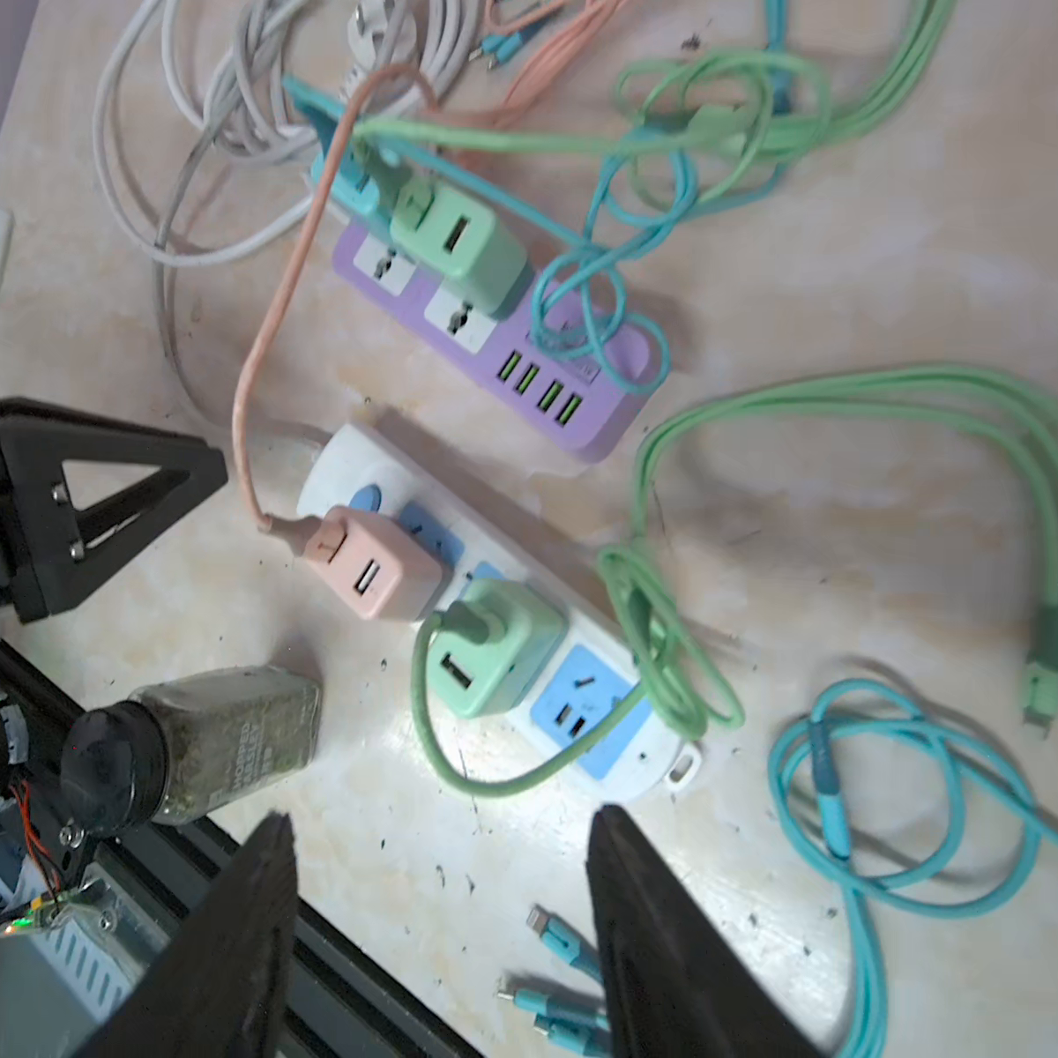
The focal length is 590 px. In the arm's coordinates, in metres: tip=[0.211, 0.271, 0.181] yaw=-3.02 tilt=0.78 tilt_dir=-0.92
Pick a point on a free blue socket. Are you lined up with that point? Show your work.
Free blue socket: pixel (580, 706)
Spot straight below the gripper: (586, 727)
Error right in the image ≈ -0.008 m
Error up in the image ≈ 0.002 m
Image right, in the arm's axes = (cos(yaw), sin(yaw)) = (cos(-3.02), sin(-3.02)) = (-0.993, -0.121)
Image up, in the arm's axes = (-sin(yaw), cos(yaw)) = (0.121, -0.993)
Move = error right × image right + error up × image up = -0.008 × (-0.993, -0.121) + 0.002 × (0.121, -0.993) = (0.008, -0.001) m
Target = tip + move = (0.211, 0.271) + (0.008, -0.001) = (0.219, 0.270) m
Distance to move = √(0.008² + (-0.001)²) = 0.008 m
Lined up (within 0.02 m)? 0.008 < 0.02, so yes
